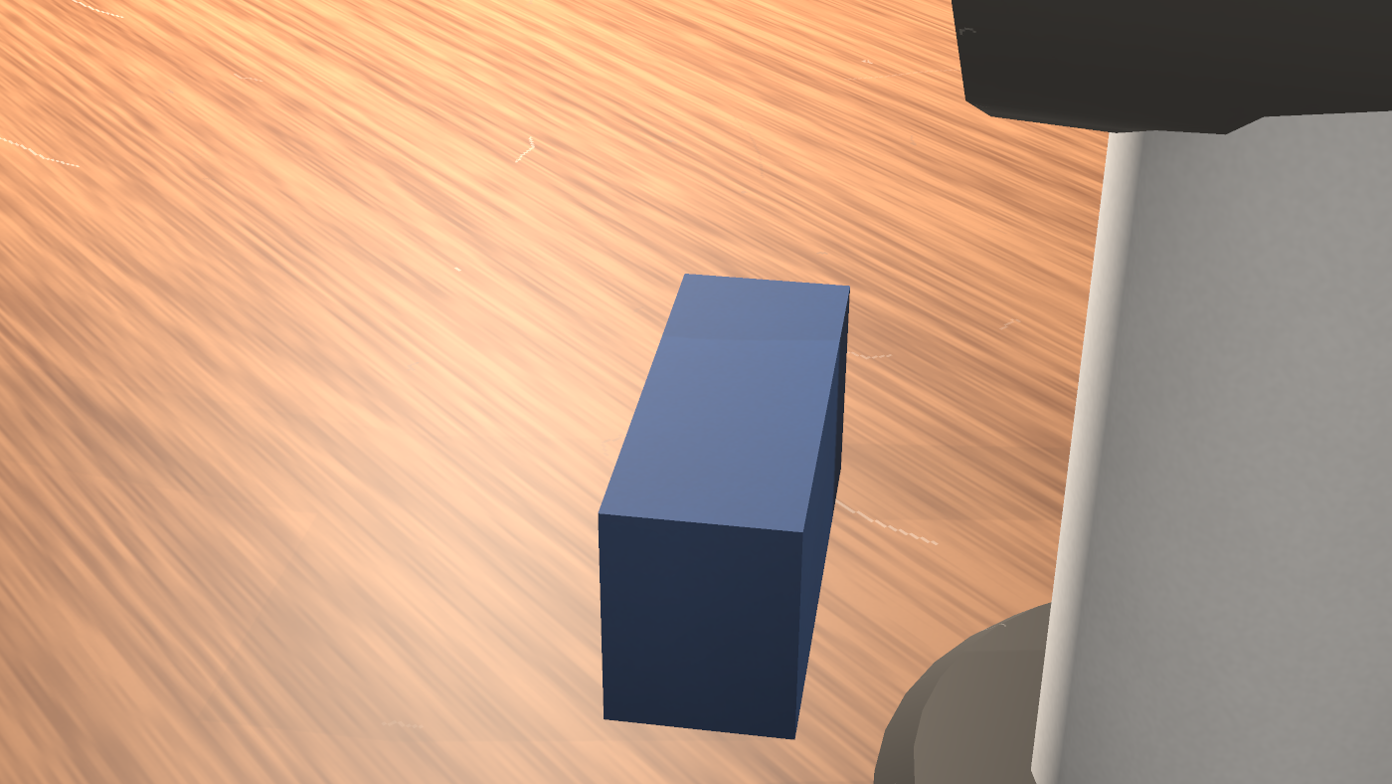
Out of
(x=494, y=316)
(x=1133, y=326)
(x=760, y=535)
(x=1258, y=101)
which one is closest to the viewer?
(x=1258, y=101)

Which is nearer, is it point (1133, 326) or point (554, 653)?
point (1133, 326)

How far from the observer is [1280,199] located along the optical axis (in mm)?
143

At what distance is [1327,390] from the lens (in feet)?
0.48

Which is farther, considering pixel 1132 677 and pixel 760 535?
pixel 760 535

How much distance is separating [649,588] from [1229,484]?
4.12 inches

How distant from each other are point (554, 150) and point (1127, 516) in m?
0.28

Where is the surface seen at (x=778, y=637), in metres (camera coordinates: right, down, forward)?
(0.011, 0.032, 0.247)

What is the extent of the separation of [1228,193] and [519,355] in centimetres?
21.4

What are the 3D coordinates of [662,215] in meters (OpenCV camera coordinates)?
(-0.007, -0.037, 0.399)

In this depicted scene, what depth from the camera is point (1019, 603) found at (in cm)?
28.2

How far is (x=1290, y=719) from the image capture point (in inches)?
6.43

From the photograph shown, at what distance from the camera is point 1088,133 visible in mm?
438

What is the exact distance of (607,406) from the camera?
0.33 meters

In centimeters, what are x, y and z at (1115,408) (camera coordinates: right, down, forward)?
(3.7, 0.1, 16.5)

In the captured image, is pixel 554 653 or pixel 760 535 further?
pixel 554 653

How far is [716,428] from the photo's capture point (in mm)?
259

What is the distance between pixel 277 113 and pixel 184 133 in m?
0.02

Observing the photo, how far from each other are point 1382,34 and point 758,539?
0.12m

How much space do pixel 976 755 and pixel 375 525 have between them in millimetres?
129

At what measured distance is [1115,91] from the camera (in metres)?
0.14

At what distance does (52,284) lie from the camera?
0.37 metres

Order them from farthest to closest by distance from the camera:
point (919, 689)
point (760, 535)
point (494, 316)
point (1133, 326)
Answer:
1. point (494, 316)
2. point (760, 535)
3. point (919, 689)
4. point (1133, 326)
